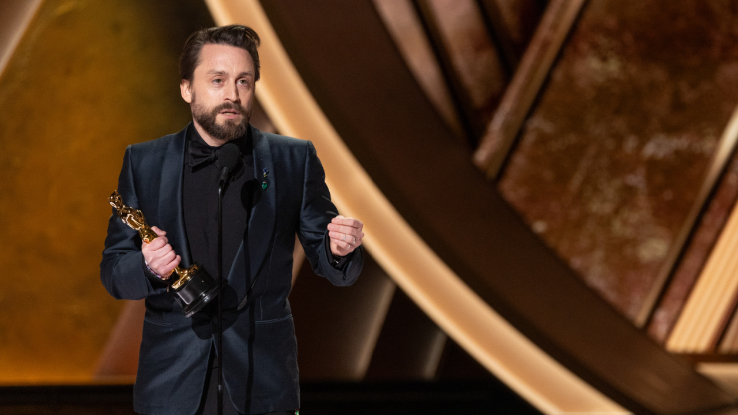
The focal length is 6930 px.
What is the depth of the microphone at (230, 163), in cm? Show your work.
Opposite edges: (230, 142), (228, 182)
Real size across the line of sight ≈ 9.4 cm
Size in pixels = √((230 − 228)² + (182 − 142)²) = 40 px
Depth = focal length × real size ÷ size in pixels = 6930 × 9.4 ÷ 40 = 1628.5 cm
